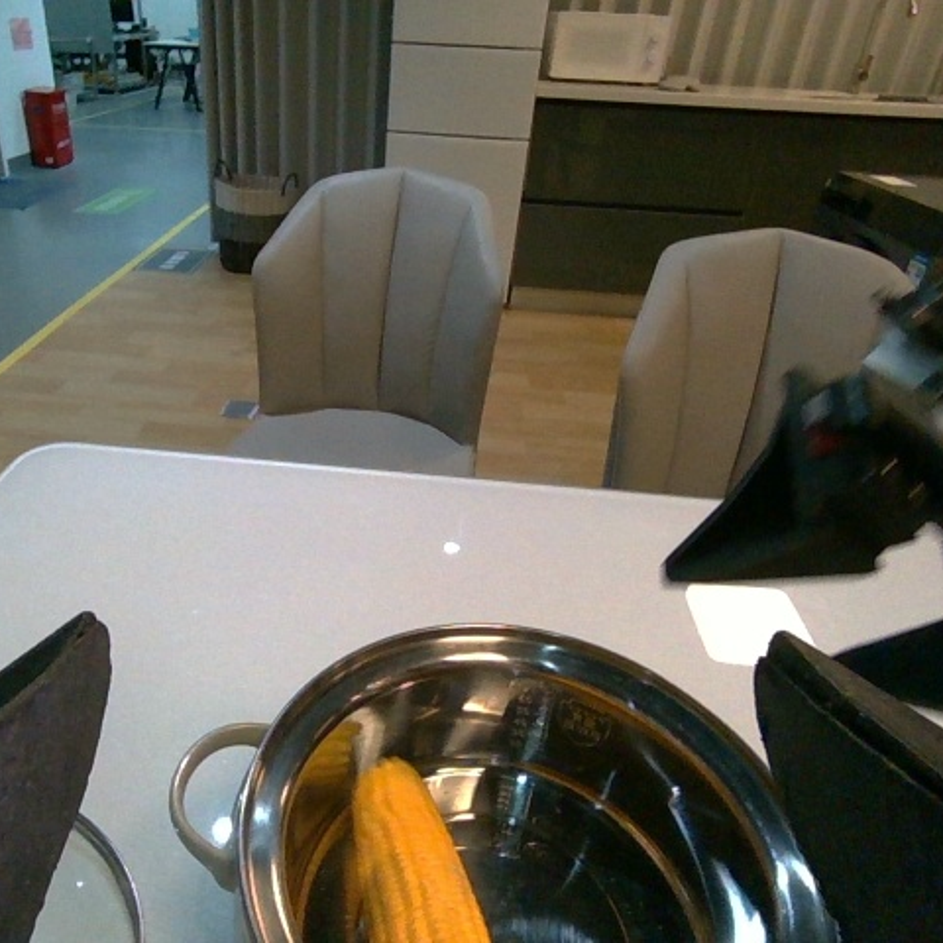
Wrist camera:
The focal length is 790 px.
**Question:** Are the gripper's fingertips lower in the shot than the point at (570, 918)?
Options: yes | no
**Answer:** no

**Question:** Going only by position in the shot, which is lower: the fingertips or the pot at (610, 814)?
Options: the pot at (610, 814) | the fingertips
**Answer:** the pot at (610, 814)

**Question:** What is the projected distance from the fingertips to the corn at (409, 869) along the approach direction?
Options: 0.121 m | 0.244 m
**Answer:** 0.121 m

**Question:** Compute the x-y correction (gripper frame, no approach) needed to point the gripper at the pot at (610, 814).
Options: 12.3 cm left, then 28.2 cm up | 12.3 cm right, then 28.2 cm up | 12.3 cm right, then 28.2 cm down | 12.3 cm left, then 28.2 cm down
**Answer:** 12.3 cm right, then 28.2 cm down

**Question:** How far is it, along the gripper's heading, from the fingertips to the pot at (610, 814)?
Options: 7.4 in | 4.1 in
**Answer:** 7.4 in

